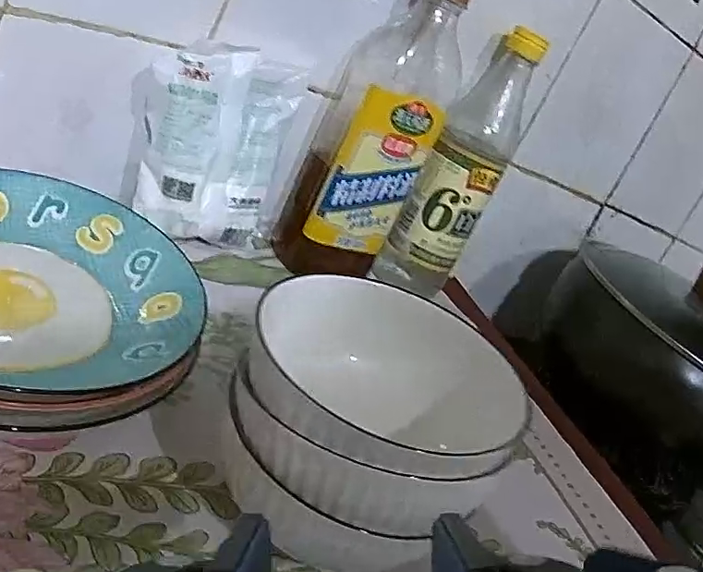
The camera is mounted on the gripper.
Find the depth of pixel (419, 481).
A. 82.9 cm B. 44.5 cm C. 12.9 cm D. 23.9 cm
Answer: D
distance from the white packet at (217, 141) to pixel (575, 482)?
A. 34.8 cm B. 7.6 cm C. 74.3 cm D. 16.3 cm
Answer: A
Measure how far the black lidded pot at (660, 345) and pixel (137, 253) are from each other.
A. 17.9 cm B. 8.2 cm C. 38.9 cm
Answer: C
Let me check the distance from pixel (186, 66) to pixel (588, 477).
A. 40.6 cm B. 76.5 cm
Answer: A
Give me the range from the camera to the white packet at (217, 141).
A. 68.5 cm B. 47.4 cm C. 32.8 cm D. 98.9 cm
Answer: B
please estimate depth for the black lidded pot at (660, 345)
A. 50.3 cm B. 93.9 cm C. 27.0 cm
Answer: A
